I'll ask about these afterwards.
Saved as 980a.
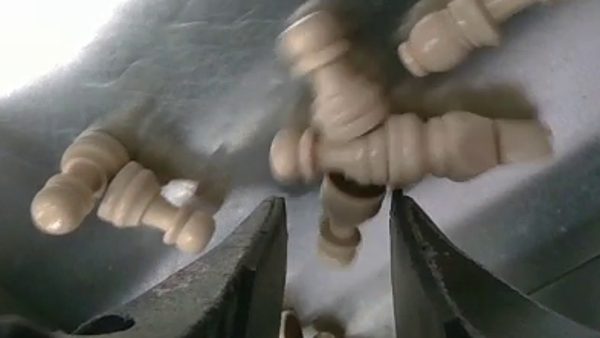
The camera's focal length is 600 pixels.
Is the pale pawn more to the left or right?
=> Left
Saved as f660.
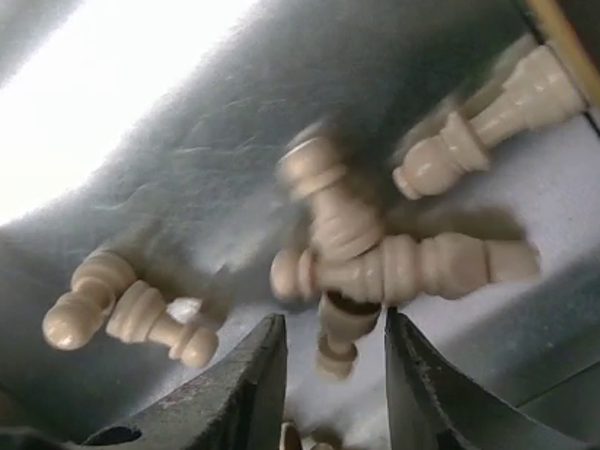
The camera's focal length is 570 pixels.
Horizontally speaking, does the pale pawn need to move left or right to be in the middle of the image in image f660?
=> Right
